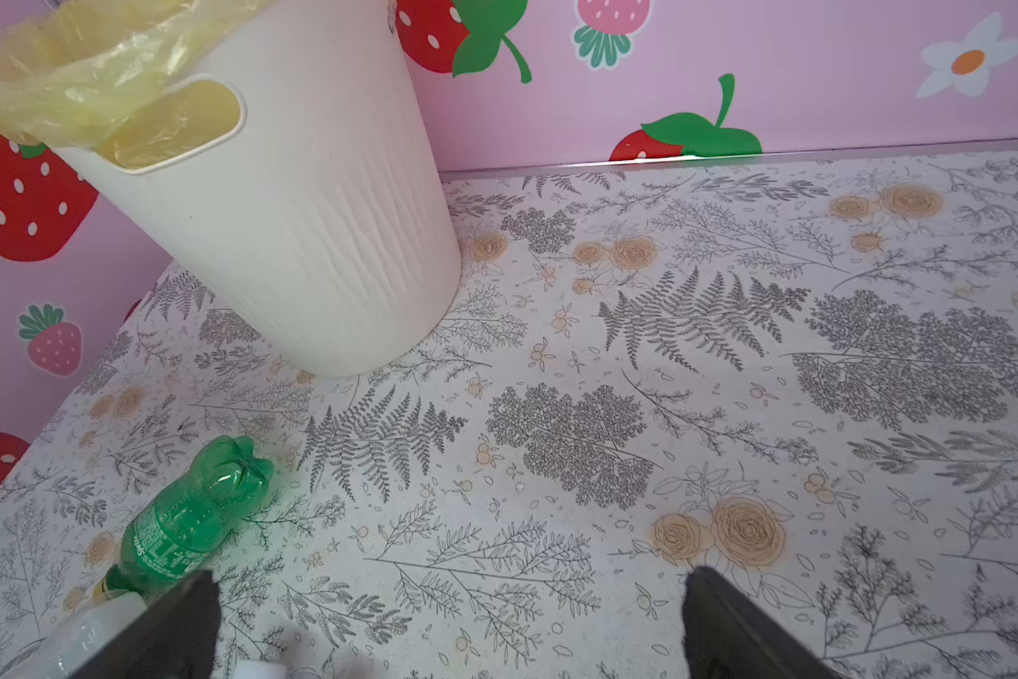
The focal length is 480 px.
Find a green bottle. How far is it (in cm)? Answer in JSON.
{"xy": [198, 509], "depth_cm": 36.3}
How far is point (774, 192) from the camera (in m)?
0.439
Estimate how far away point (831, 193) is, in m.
0.418
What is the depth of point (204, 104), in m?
0.255
